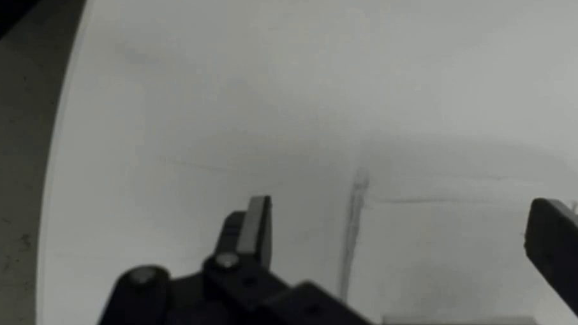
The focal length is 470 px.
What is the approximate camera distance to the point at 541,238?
0.149m

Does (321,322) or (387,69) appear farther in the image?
(387,69)

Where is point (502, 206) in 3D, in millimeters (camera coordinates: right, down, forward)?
(109, 23, 234)

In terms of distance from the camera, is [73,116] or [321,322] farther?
[73,116]

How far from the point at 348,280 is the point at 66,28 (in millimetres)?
810

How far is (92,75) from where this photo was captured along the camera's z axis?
18.0 cm

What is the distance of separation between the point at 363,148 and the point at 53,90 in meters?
0.807

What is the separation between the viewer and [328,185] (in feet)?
0.686

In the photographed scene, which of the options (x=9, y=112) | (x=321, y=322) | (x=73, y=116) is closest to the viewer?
(x=321, y=322)

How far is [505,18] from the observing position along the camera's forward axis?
8.53 inches

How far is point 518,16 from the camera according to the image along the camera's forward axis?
21.8cm

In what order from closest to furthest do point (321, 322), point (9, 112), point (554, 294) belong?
point (321, 322)
point (554, 294)
point (9, 112)

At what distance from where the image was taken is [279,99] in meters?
0.198

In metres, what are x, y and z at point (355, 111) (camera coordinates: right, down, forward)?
(0.029, -0.023, 0.206)

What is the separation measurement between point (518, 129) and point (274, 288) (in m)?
0.177

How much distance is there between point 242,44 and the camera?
0.190 meters

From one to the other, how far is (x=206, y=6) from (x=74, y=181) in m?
0.086

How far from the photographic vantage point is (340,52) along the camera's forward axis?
0.200 metres

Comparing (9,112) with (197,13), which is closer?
(197,13)

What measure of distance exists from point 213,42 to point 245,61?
0.048ft

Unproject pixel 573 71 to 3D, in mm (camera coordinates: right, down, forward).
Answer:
(144, -46, 231)

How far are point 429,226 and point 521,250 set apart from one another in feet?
0.192

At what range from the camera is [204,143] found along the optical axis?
0.634 feet
